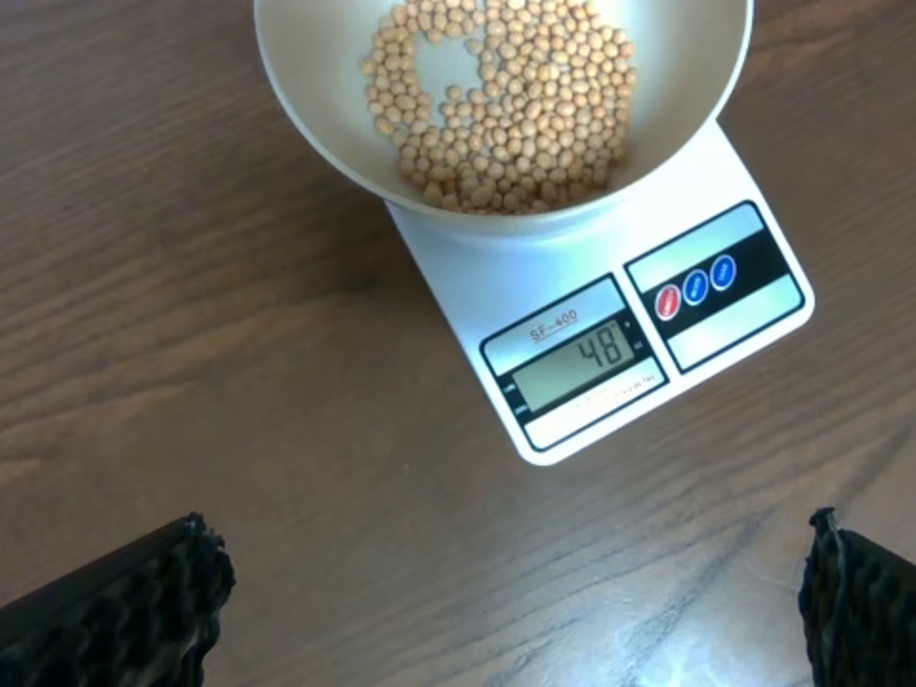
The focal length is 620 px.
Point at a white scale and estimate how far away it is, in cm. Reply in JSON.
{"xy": [602, 315], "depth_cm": 27.3}
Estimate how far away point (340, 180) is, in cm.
30.3
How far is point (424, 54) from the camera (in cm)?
26.5
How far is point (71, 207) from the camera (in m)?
0.301
